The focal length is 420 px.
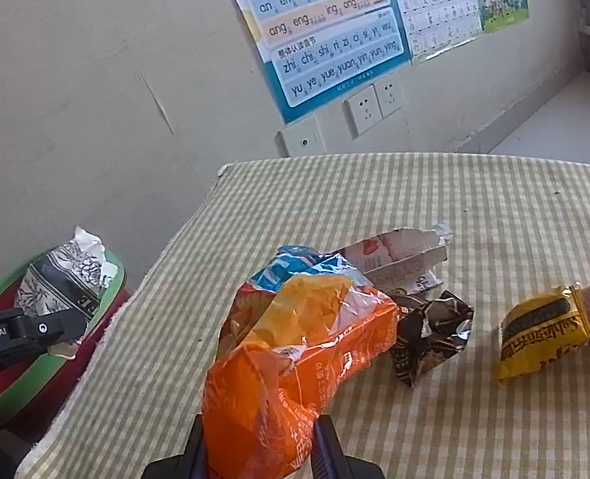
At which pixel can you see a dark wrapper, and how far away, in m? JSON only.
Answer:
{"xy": [432, 339], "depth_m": 0.209}

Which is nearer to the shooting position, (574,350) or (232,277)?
(574,350)

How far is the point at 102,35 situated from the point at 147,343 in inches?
17.73

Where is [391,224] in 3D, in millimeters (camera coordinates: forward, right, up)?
(346, 81, 15)

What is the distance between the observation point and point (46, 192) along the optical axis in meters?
0.52

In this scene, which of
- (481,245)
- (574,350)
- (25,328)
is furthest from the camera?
(481,245)

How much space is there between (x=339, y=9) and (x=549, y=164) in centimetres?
55.2

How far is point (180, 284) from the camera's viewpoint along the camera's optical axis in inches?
14.48

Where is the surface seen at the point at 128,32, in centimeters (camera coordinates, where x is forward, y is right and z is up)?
(52.0, -22.8, 31.6)

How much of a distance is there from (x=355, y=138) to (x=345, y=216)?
0.54m

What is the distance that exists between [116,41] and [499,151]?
45.17 inches

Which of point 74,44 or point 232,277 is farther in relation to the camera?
point 74,44

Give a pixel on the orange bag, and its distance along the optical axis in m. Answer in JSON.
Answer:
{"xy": [293, 373], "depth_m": 0.111}

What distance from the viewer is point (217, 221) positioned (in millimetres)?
432

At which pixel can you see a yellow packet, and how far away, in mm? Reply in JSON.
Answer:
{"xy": [539, 339], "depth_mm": 189}

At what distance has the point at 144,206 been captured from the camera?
627 millimetres

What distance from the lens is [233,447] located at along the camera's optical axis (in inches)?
3.79

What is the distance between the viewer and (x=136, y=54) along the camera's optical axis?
539 mm

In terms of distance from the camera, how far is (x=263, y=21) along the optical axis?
2.118 ft

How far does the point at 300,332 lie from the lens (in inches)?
4.89
